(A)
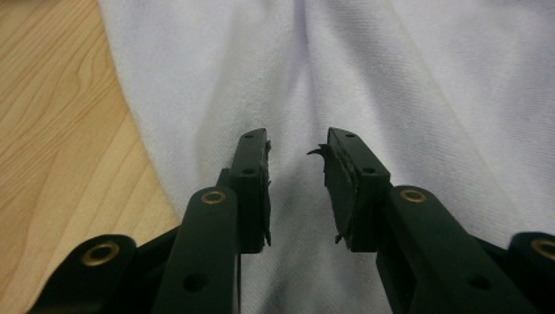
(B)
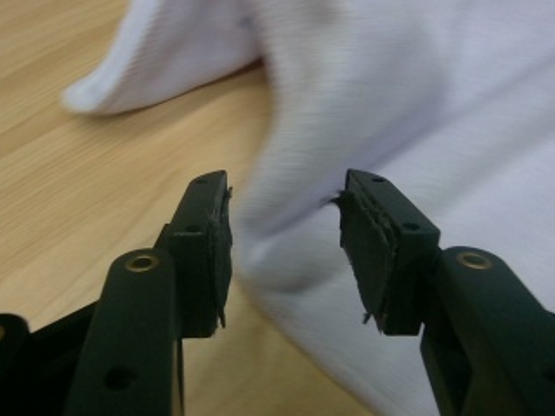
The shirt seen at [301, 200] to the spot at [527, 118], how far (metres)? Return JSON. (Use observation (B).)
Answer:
{"estimate_m": 0.109}
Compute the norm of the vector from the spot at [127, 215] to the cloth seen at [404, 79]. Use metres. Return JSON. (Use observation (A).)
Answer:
{"estimate_m": 0.132}
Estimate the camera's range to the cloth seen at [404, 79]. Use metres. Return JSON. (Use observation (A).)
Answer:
{"estimate_m": 0.120}
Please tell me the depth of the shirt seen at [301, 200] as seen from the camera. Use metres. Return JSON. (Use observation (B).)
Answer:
{"estimate_m": 0.140}
